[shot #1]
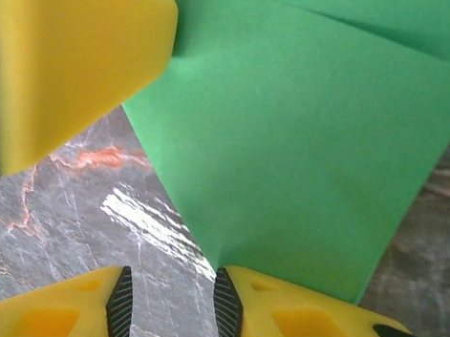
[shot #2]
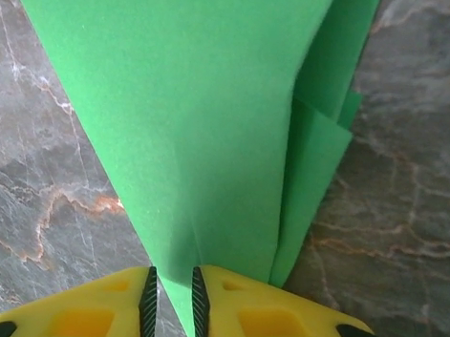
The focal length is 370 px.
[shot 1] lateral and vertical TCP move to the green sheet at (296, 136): right 22 millimetres and up 44 millimetres
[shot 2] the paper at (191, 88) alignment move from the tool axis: right 3 millimetres and up 49 millimetres
